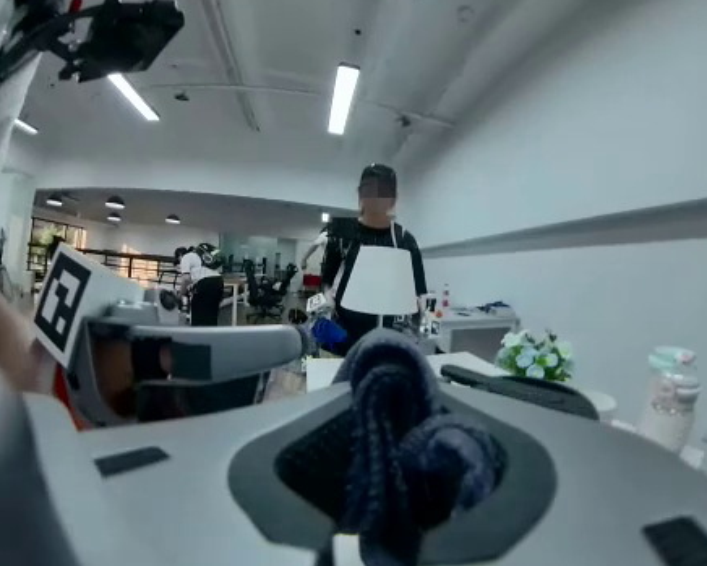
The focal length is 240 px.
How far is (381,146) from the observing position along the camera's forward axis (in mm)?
3787

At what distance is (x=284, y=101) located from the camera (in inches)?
119.16

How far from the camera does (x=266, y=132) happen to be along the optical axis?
382.2 cm

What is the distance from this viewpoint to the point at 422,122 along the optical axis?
2.797m

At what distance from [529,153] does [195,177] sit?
488.1cm

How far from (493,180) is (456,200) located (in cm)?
64.7

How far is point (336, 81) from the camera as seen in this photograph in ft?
6.614

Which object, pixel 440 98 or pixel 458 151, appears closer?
pixel 440 98

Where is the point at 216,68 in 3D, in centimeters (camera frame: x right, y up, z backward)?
(-194.4, 274.1, -240.8)

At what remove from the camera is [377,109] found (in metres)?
2.843

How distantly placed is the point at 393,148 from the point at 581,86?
10.359 ft

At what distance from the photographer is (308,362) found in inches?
30.15

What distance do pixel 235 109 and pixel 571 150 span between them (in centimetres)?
445.1

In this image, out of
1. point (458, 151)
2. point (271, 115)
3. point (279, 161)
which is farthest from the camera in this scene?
point (279, 161)

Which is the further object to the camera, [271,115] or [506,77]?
[271,115]

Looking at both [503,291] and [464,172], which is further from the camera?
[464,172]

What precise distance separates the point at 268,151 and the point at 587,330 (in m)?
4.788

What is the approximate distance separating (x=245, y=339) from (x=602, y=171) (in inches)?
73.94

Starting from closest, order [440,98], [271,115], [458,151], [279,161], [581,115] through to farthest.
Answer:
[581,115], [440,98], [458,151], [271,115], [279,161]

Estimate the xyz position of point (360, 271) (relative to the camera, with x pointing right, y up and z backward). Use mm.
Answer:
(19, 30, -659)

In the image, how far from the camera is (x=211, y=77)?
2.544m

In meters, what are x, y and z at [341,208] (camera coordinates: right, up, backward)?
(-0.234, 1.309, -4.202)

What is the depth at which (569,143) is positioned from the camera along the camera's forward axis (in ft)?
3.696
